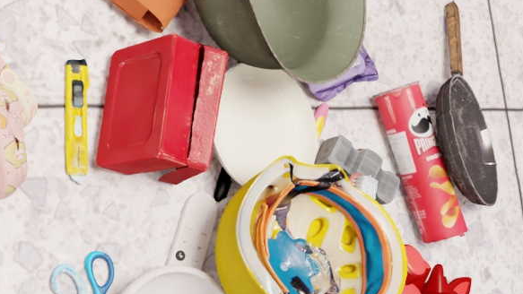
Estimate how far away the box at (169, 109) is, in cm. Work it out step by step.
Edges: (185, 38), (161, 181)
Actual span ≈ 17.3 cm
Span in the image = √((185 − 161)² + (181 − 38)²) = 145 px
Focal length ≈ 820 px
Depth = focal length × actual span ÷ span in the image = 820 × 17.3 ÷ 145 = 97.8 cm
